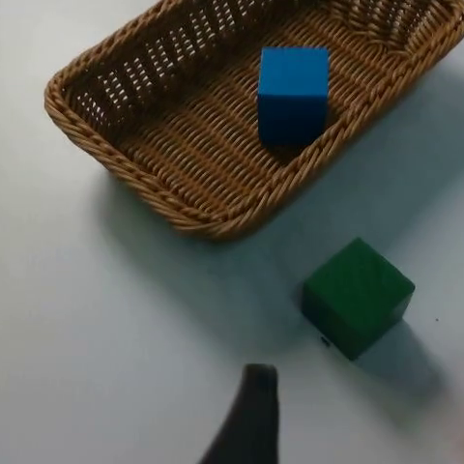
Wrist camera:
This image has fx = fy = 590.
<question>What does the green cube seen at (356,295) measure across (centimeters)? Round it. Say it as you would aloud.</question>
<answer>seven centimetres</answer>
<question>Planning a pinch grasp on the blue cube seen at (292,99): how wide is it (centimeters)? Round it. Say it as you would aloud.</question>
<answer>five centimetres</answer>
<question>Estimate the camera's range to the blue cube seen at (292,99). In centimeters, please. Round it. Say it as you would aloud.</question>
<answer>forty-two centimetres</answer>
